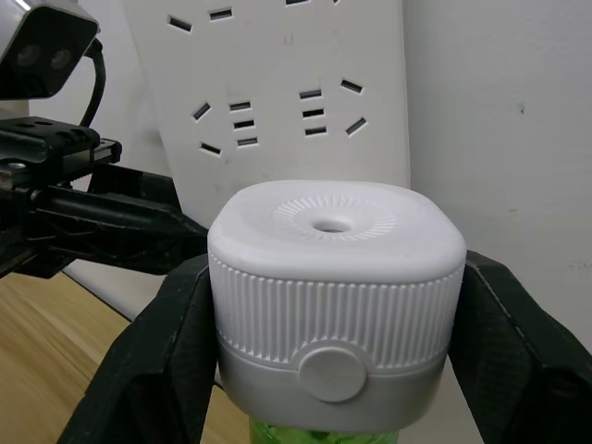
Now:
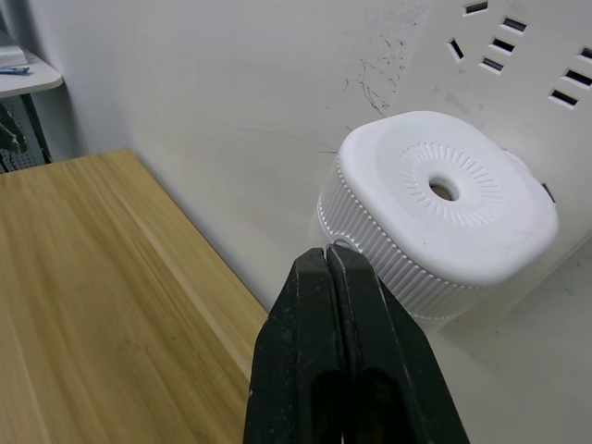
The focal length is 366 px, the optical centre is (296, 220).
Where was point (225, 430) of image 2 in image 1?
out of view
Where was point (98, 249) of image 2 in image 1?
[21, 358]
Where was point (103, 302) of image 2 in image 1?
[31, 410]
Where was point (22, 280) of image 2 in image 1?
out of view
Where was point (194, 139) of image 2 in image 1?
hidden
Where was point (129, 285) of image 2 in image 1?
[58, 384]
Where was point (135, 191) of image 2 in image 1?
[55, 290]
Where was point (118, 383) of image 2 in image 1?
out of view
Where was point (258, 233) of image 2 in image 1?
hidden
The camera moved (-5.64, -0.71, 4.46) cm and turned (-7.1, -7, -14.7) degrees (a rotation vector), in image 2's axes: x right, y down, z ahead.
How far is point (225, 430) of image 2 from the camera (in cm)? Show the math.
Match in image 1: out of view, so can't triangulate
Depth ~ 29.0 cm
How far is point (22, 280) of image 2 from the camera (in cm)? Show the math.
Match in image 1: out of view, so can't triangulate
Depth ~ 35.6 cm
